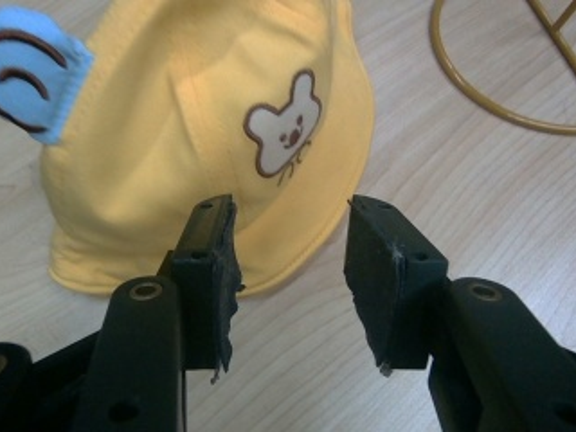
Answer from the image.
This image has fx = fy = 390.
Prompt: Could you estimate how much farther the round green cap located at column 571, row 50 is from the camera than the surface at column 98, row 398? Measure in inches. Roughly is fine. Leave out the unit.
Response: not visible

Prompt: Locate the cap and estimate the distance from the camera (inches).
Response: column 207, row 135, 6 inches

